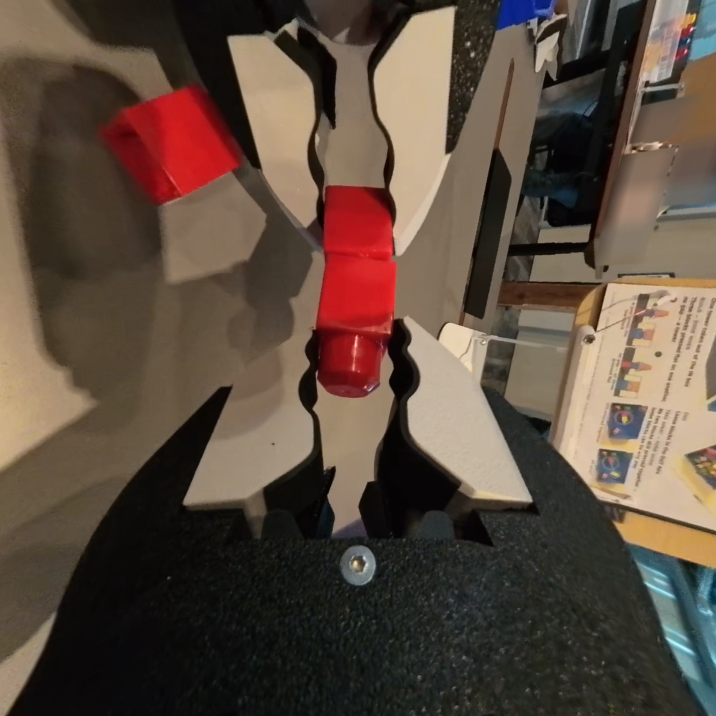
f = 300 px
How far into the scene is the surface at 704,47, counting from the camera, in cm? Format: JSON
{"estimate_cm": 274.1}
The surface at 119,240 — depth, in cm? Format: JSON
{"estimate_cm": 14.1}
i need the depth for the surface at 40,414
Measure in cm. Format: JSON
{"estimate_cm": 13.2}
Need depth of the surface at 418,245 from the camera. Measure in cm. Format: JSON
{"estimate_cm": 34.3}
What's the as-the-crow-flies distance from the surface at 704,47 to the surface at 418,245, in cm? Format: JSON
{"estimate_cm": 475.8}
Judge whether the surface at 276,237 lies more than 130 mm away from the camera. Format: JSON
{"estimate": true}
